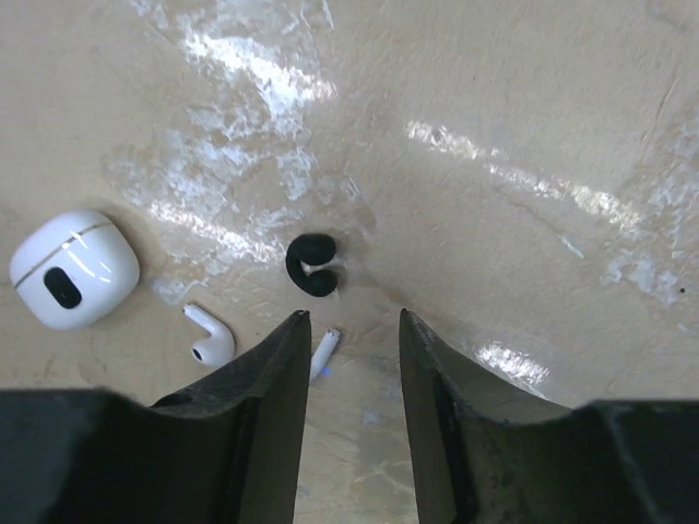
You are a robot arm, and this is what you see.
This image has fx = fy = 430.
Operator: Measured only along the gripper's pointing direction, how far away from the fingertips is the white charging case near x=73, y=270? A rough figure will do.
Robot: 3 cm.
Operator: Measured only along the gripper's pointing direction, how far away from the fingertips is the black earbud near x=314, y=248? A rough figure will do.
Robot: 4 cm.
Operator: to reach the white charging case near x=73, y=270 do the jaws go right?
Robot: No.
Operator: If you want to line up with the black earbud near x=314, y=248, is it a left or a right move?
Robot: Left.
